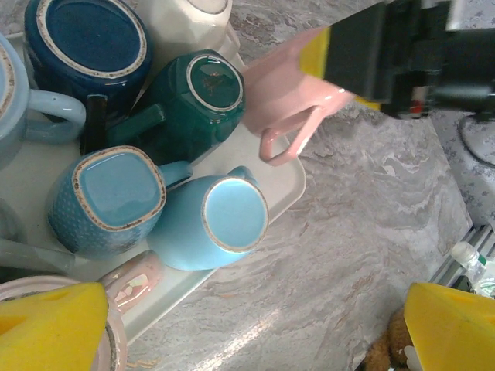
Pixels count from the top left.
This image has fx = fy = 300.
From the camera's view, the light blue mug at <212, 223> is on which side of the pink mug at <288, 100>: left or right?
Left.

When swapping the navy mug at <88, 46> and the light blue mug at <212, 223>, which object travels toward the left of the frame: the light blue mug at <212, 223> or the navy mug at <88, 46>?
The light blue mug.

